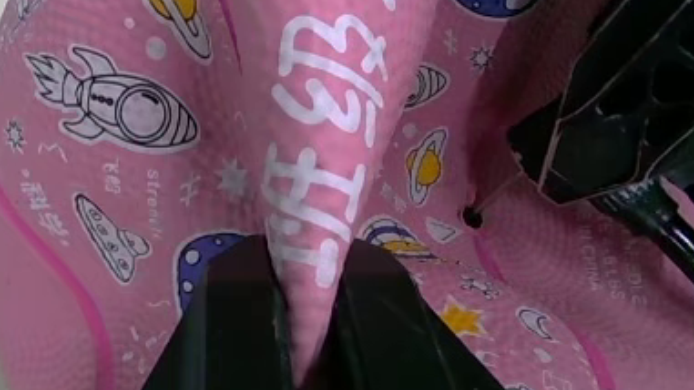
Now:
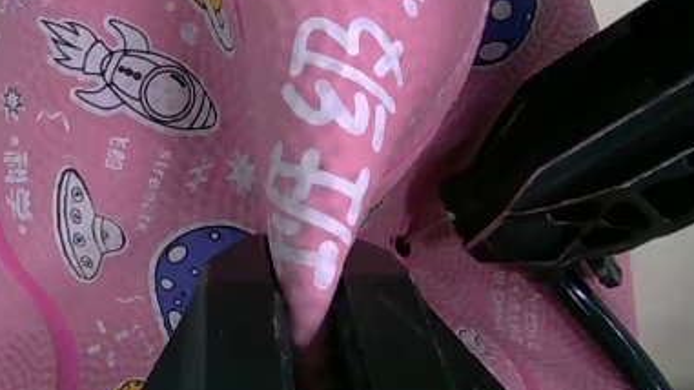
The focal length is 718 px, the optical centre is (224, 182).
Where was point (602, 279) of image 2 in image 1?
moved
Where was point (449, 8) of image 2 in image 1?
moved
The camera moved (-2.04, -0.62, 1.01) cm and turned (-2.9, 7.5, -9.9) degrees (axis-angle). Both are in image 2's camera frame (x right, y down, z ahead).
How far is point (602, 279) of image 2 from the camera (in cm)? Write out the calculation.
In image 1: it moved, so can't triangulate
Depth ≈ 14.0 cm
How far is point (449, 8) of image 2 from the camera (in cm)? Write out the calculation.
In image 1: it moved, so can't triangulate
Depth ≈ 8.7 cm
